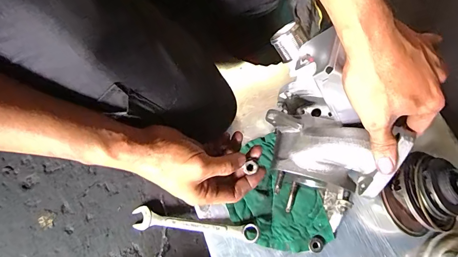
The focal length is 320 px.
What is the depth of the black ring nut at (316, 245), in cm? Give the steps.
Opposite edges: (316, 236), (316, 252)
True size across the view ≈ 2.3 cm
Apparent size = 252 - 236 = 16 px
Distance from the camera = focal length · true size / apparent size = 320 · 2.3 / 16 = 46.0 cm
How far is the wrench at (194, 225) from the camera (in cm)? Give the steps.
Opposite edges: (132, 213), (258, 228)
True size across the view ≈ 18.9 cm
Apparent size = √((258 - 132)² + (228 - 213)²) = 127 px
Distance from the camera = focal length · true size / apparent size = 320 · 18.9 / 127 = 47.6 cm
